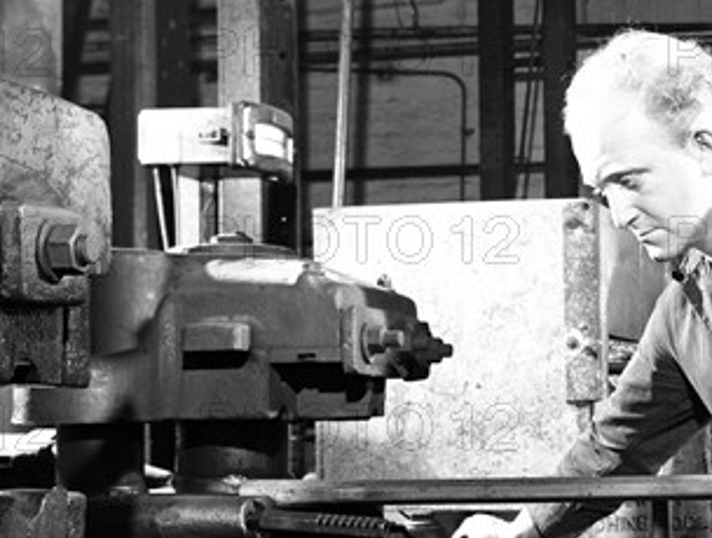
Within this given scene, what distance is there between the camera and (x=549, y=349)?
2.23 m

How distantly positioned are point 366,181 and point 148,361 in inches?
180

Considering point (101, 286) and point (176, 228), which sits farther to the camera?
point (176, 228)

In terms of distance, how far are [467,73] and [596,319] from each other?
3.72 m

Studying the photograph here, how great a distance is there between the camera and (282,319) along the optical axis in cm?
137

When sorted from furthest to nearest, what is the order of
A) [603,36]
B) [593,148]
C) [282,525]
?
[603,36], [593,148], [282,525]

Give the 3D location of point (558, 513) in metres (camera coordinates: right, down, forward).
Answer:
(0.25, 0.31, 1.76)

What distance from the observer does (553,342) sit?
223 centimetres

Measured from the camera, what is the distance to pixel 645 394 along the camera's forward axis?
6.05 ft

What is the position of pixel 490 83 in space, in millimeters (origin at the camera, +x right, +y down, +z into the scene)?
(448, -617, 4744)

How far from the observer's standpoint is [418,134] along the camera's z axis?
5899 millimetres

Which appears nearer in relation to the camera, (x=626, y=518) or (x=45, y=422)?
(x=45, y=422)

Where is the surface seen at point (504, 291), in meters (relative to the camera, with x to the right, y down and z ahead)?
(0.24, 0.04, 2.25)

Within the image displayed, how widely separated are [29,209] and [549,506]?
3.18 ft

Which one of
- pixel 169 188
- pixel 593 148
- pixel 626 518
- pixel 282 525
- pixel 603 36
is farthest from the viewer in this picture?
pixel 603 36

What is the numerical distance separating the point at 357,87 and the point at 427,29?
39 centimetres

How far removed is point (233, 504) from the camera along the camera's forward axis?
4.15 ft

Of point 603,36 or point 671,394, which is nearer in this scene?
point 671,394

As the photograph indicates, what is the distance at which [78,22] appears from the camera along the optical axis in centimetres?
577

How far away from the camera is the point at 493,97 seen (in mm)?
4721

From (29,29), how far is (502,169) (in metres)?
2.33

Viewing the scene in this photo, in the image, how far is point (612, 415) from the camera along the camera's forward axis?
73.4 inches

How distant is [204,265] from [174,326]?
7cm
